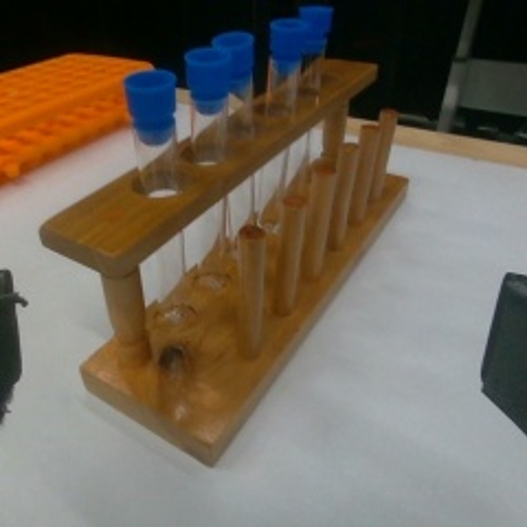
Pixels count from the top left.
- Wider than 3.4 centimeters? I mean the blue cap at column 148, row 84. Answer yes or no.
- no
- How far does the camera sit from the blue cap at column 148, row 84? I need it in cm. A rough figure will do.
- ~16 centimeters
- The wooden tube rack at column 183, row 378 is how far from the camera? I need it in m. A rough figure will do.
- ~0.19 meters
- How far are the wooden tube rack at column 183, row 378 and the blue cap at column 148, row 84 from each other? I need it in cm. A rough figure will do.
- ~11 centimeters
